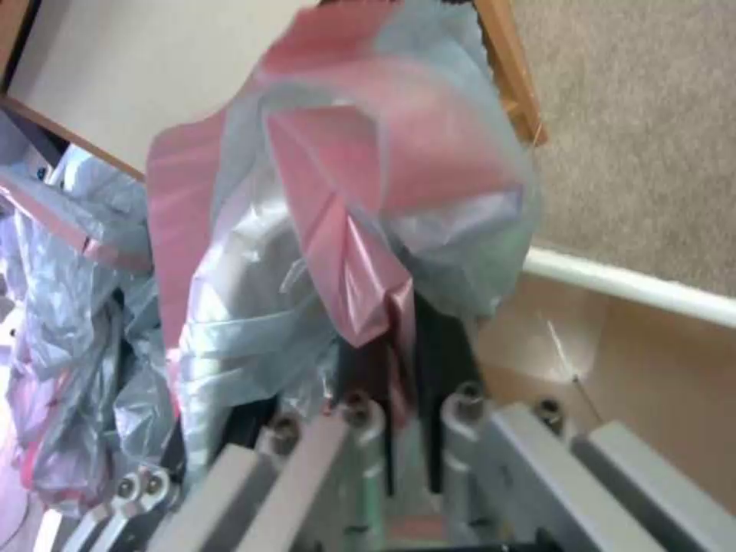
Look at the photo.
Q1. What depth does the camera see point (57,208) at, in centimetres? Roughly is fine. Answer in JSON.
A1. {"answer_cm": 68}

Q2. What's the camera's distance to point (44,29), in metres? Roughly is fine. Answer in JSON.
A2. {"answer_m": 0.31}

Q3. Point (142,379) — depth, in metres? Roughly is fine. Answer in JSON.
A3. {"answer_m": 0.61}

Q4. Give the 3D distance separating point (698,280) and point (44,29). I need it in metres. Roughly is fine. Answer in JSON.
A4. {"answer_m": 0.60}

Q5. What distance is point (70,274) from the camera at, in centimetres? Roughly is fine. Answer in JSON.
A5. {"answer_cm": 71}

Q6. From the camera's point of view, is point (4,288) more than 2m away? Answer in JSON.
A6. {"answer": false}

